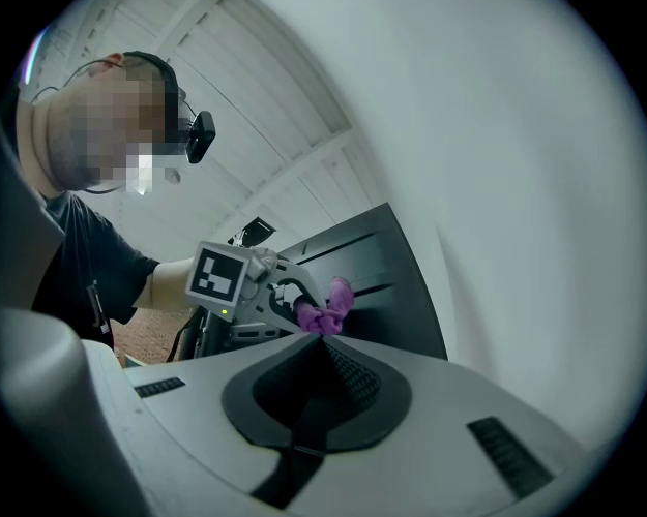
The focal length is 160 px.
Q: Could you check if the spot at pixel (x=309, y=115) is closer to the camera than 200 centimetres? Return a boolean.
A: true
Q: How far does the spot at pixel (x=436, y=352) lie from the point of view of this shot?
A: I'd say 19.2 centimetres.
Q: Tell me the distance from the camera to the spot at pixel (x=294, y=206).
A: Its depth is about 184.5 centimetres.
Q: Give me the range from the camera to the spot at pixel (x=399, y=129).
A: Roughly 37.0 centimetres from the viewpoint.
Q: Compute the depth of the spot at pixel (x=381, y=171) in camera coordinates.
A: 99.1 centimetres, roughly.
